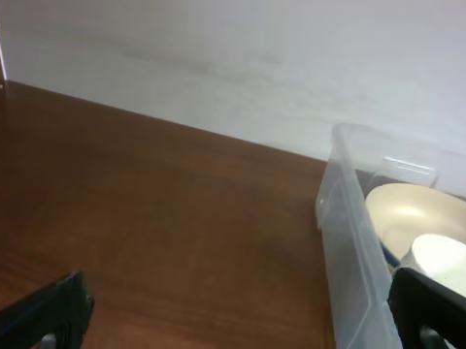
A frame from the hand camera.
fingertip plane to the container at (380, 156) - 14.6 inches.
the container at (380, 156) lateral offset from jaws - 8.1 inches right.
